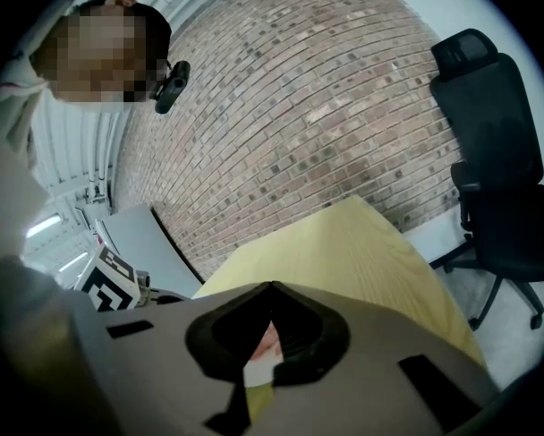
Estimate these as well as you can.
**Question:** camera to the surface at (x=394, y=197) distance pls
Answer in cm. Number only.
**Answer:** 51.8

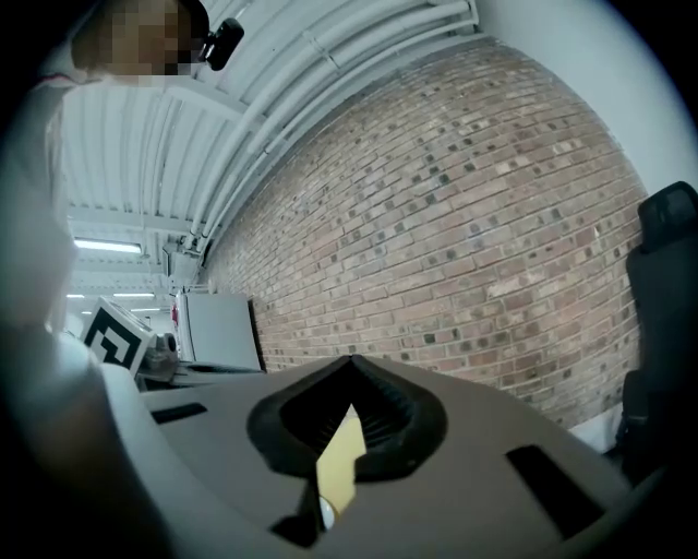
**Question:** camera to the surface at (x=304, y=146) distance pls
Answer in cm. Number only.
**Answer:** 104.5

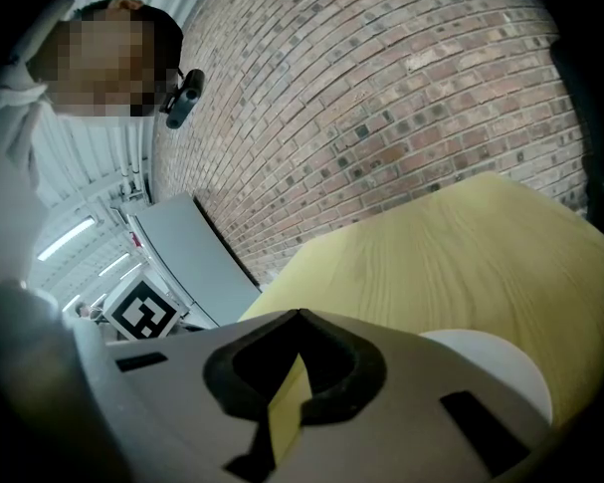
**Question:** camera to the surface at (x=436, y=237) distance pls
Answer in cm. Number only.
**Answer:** 18.7

